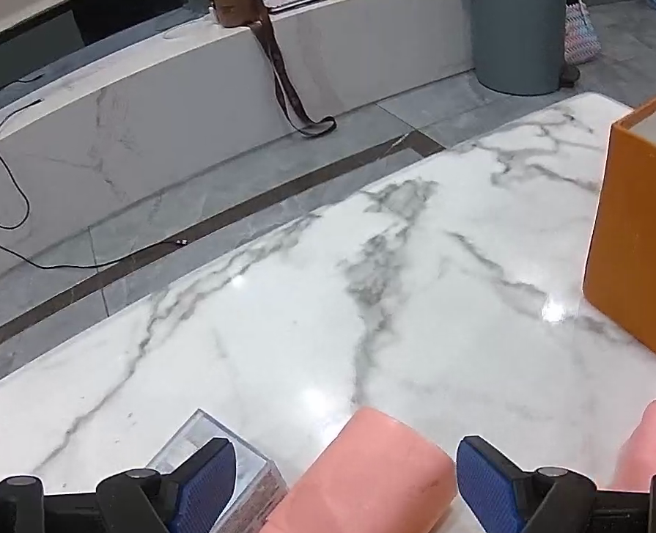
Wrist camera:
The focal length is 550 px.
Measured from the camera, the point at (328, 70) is 1.28 metres away.
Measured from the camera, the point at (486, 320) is 0.30 metres away.
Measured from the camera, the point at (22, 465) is 0.28 metres away.
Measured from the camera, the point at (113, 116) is 1.11 metres away.
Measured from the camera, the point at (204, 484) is 0.11 metres away.
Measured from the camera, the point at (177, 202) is 1.21 metres away.
